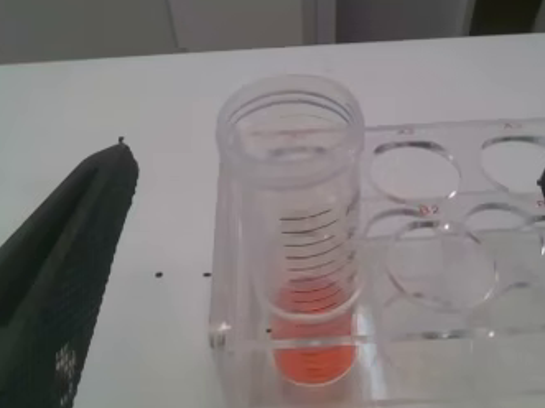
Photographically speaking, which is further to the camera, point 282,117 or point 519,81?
point 519,81

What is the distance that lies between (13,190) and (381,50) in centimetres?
22.4

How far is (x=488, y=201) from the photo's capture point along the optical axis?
0.164 m

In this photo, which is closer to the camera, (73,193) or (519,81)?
(73,193)

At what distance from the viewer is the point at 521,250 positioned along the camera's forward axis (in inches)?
6.03

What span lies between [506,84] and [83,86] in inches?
9.77

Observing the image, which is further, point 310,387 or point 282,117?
point 310,387

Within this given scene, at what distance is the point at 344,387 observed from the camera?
18.1cm

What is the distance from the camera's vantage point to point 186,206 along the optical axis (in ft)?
0.823

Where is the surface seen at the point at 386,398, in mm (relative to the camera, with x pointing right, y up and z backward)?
(38, -65, -178)

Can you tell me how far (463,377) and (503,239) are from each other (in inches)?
1.91

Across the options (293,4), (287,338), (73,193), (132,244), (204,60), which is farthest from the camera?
(293,4)

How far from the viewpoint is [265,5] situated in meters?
0.840

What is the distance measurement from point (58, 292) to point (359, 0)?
3.513 ft

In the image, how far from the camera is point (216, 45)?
101.7 centimetres

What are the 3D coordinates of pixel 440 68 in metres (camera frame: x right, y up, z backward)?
(0.101, 0.082, -0.314)

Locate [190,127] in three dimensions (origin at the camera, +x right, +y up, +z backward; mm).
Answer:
(-44, 41, -289)

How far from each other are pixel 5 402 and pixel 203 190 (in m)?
0.189

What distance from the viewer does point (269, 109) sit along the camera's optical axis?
4.75 inches

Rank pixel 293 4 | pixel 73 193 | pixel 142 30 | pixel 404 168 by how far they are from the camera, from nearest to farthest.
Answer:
1. pixel 73 193
2. pixel 404 168
3. pixel 293 4
4. pixel 142 30

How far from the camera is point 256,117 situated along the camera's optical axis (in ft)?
0.396

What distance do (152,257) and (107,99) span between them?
0.398ft

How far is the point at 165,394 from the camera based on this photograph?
0.190 m
